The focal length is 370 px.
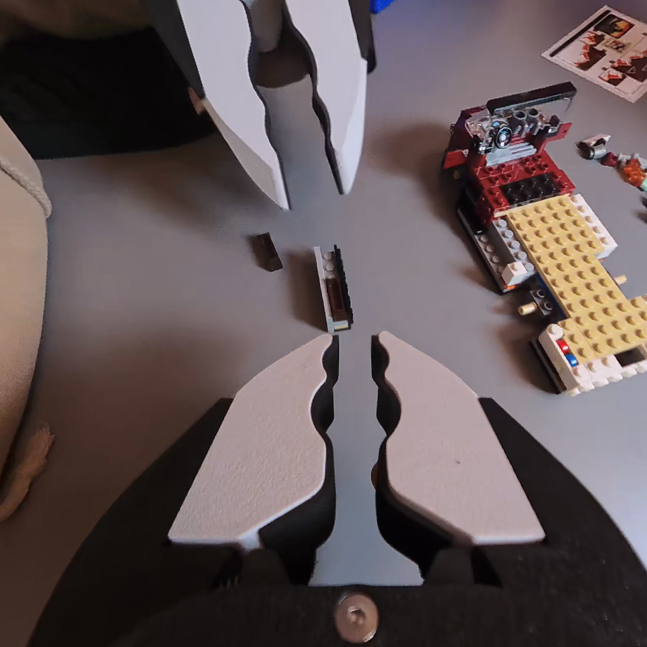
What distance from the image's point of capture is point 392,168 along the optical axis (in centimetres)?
26.3

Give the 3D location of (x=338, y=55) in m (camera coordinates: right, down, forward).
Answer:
(0.009, -0.117, 0.176)

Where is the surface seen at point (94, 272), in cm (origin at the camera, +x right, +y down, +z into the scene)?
(-13.7, -2.9, 24.3)

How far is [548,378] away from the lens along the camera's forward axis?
182 millimetres

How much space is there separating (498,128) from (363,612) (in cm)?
24.1

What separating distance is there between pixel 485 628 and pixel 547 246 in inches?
8.00

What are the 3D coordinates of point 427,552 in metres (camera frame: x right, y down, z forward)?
(0.020, 0.044, 0.064)

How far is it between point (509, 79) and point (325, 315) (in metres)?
0.259

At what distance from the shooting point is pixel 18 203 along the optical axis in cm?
22.4

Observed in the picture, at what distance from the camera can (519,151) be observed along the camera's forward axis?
0.724 feet

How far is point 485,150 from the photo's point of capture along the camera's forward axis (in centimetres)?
21.1

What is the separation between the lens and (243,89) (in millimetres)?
177

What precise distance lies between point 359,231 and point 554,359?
137 mm

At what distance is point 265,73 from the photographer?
0.749 ft

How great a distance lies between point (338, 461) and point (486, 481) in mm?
115

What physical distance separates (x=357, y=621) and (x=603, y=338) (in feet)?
0.605

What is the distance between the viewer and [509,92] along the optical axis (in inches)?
11.42

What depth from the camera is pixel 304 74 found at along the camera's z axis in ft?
0.757
